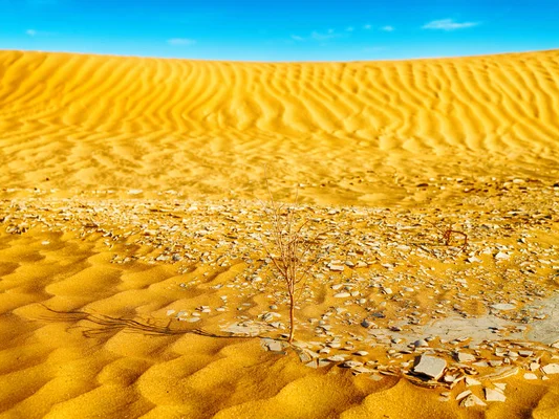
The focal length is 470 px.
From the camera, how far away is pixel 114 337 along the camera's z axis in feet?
6.77

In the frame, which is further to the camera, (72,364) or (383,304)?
(383,304)

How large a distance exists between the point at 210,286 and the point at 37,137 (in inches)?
252

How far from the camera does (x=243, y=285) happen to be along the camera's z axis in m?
2.75

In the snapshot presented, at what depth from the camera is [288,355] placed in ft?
6.34

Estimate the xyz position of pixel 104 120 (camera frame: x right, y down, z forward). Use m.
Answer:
(-3.45, -1.74, 9.25)

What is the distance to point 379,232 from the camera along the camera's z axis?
374 centimetres

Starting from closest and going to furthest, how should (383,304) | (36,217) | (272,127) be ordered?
(383,304) < (36,217) < (272,127)

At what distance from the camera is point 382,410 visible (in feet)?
5.28

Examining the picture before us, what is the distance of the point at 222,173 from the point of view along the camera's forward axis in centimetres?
640

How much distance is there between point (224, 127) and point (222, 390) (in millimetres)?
8024

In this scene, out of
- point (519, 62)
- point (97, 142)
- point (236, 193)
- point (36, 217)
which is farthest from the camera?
point (519, 62)

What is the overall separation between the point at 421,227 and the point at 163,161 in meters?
4.21

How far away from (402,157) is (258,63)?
8025mm

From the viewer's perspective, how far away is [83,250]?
3.23 meters

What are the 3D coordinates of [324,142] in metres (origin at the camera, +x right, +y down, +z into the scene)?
(0.82, -1.21, 8.62)

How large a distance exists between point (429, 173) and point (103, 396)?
577 centimetres

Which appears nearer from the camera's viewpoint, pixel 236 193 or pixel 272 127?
pixel 236 193

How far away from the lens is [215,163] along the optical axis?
6.87 m

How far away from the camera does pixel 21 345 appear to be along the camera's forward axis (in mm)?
1976

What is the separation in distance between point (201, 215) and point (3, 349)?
2302 mm

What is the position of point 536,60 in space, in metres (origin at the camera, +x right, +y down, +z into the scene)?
(7.15, -4.16, 13.25)

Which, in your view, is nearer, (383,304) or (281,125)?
(383,304)
